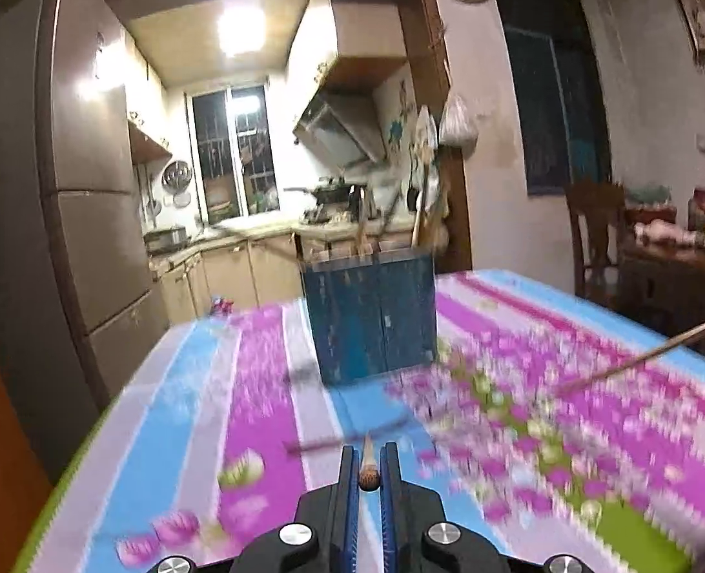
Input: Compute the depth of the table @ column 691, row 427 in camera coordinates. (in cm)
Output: 25.3
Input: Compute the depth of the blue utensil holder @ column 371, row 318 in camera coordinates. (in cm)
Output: 43.3
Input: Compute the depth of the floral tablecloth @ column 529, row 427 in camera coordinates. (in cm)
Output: 31.6
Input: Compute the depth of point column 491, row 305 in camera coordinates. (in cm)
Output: 66.9
